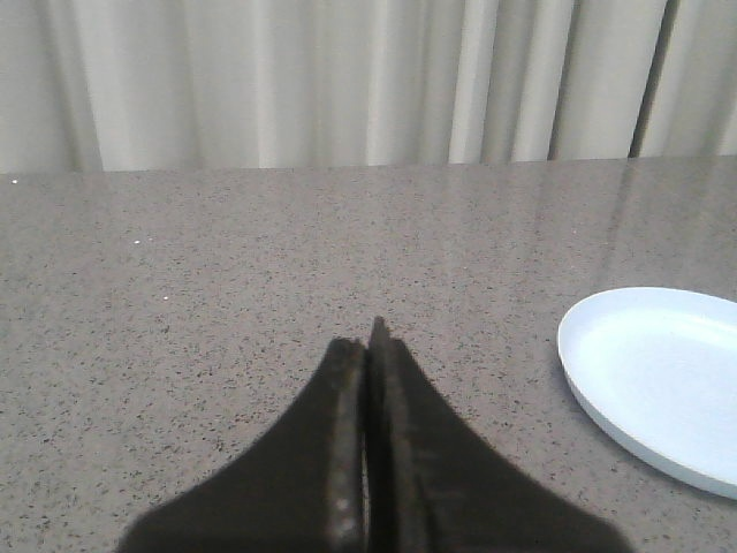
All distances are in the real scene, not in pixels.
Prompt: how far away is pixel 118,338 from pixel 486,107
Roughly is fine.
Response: About 0.50 m.

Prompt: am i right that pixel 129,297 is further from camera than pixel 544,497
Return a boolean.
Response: true

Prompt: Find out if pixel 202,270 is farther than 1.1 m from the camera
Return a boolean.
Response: false

